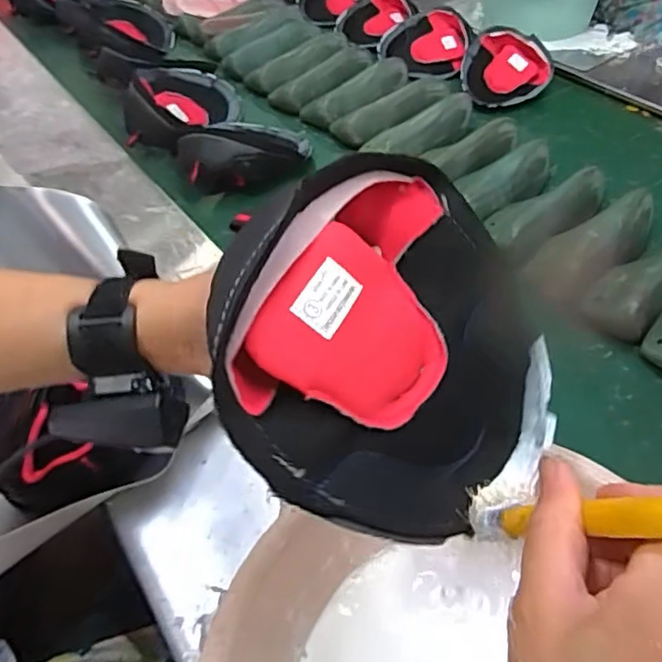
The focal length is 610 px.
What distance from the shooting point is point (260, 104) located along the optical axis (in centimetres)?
119.9

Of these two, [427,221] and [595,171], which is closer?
[427,221]

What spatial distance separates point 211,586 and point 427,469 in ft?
0.90

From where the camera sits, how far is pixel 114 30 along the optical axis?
1333 mm

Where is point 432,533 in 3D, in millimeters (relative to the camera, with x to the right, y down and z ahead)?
(53, 99, 314)

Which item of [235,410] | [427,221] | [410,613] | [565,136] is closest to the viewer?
[235,410]

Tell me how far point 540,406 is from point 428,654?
0.23m

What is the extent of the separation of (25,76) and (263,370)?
127.9 centimetres

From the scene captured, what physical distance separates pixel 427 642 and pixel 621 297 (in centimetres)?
43.8

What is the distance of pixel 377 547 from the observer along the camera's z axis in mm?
498

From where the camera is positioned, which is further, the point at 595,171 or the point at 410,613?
the point at 595,171

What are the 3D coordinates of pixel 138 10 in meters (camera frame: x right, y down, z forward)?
(-0.439, -0.756, 1.453)

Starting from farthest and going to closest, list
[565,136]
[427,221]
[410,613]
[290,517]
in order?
1. [565,136]
2. [410,613]
3. [290,517]
4. [427,221]

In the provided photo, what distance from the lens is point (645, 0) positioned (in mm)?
1244

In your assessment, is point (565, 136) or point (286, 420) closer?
point (286, 420)

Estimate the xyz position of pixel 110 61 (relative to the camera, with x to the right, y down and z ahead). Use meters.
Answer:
(-0.404, -0.515, 1.192)

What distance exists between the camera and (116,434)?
14.97 inches

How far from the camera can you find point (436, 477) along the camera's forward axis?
339mm

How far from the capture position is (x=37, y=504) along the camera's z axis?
0.57m

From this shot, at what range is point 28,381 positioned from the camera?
388 millimetres

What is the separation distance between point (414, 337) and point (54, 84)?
1.22m

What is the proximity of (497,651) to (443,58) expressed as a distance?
3.725 ft

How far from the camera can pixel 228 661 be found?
1.282ft
